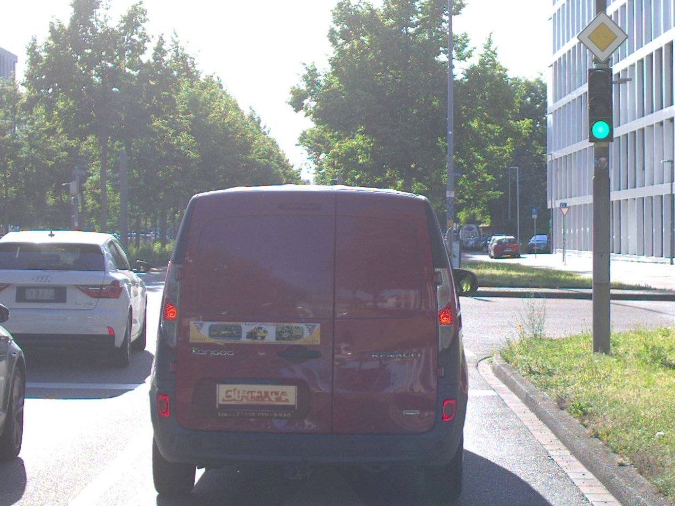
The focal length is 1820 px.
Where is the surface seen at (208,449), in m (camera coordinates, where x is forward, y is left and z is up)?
(9.67, 0.69, -1.04)

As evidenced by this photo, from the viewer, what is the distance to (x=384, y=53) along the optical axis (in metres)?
62.8

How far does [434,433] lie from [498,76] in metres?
53.7

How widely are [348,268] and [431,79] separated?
5351 cm

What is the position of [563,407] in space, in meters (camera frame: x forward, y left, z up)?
(14.73, -1.84, -1.25)

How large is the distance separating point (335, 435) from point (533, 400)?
23.1 ft

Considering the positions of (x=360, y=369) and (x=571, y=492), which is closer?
(x=360, y=369)

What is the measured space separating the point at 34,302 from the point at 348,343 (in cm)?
928

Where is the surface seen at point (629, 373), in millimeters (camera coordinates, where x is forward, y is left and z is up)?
(17279, -2784, -1142)

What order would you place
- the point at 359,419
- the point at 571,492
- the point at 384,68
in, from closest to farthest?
the point at 359,419 < the point at 571,492 < the point at 384,68

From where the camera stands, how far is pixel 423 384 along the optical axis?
954 cm

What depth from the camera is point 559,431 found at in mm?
13957

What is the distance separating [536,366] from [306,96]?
160ft

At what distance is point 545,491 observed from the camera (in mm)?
10797

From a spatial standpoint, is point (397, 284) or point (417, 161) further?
point (417, 161)

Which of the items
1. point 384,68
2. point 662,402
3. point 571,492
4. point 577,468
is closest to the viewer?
point 571,492

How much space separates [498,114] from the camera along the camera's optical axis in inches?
2559

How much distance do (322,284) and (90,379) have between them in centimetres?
860

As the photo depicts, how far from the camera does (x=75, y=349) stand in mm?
18527

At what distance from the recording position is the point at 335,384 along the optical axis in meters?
9.50

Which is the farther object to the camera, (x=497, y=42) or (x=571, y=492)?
(x=497, y=42)

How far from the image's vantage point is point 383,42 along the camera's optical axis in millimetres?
65916

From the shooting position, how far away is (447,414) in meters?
9.52
